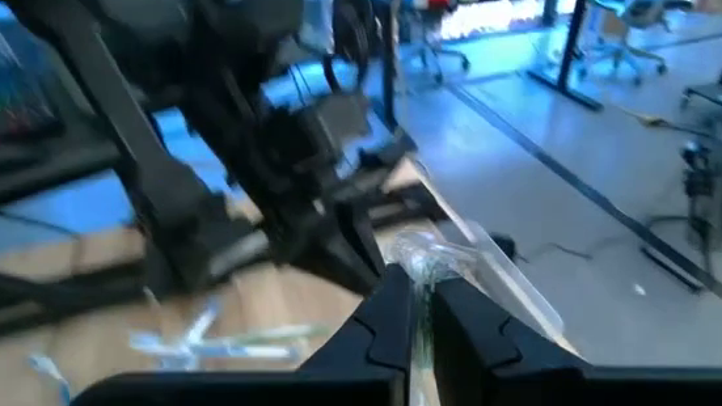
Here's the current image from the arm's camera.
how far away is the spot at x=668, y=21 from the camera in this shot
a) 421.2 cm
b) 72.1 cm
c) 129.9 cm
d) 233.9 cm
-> a
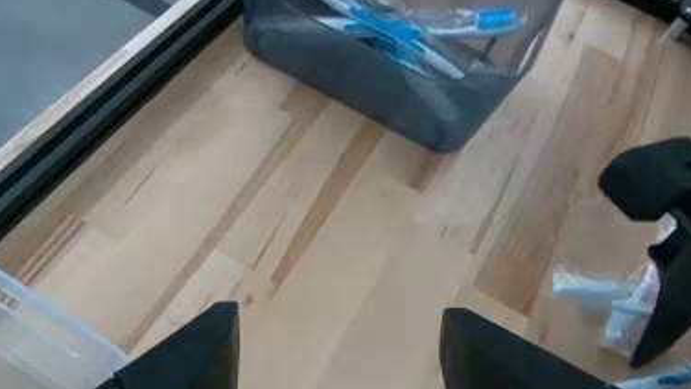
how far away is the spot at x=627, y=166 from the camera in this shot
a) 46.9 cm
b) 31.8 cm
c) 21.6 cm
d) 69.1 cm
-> b
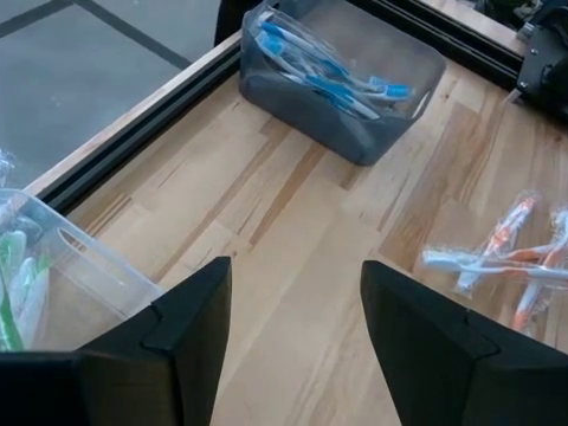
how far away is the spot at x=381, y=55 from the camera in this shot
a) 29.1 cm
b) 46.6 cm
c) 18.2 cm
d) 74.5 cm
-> b
